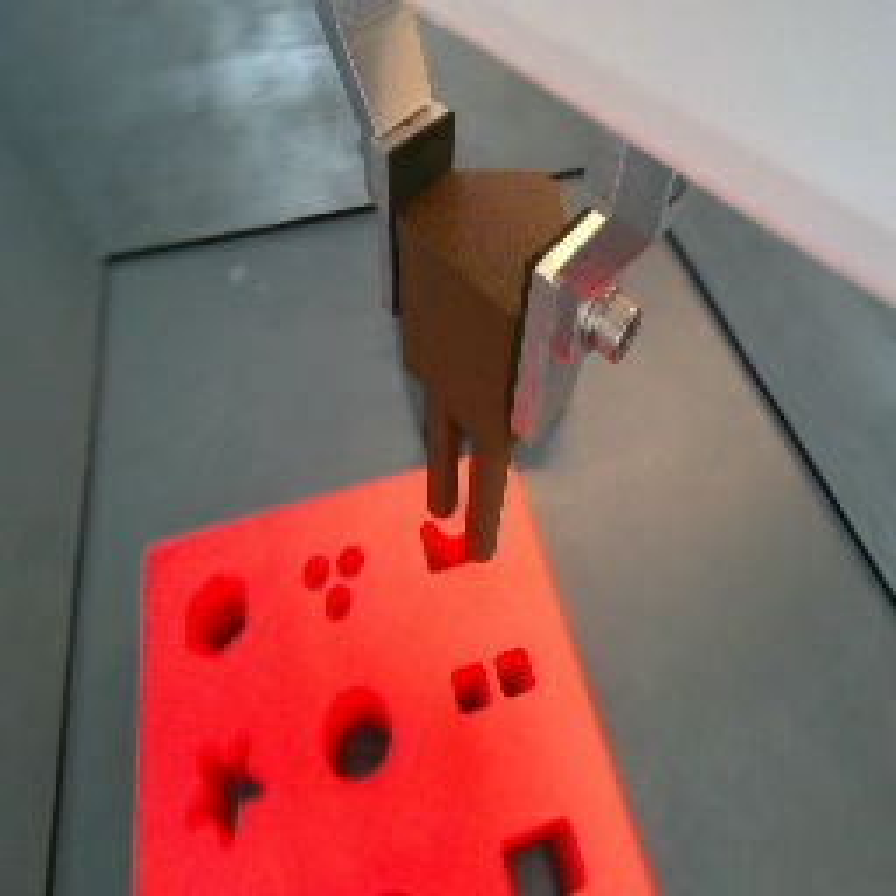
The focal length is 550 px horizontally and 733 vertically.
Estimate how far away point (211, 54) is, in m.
0.489
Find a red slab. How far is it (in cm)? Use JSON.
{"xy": [267, 638], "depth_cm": 30.2}
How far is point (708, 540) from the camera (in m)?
0.397
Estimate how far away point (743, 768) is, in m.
0.326
